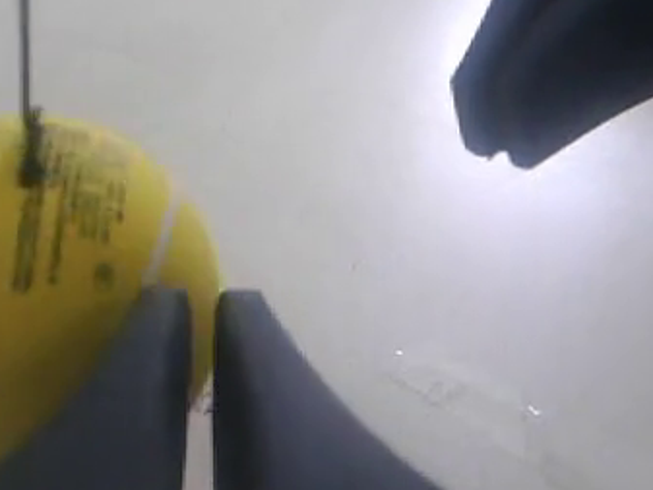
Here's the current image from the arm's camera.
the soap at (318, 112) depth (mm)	Not in the image
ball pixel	(6, 287)
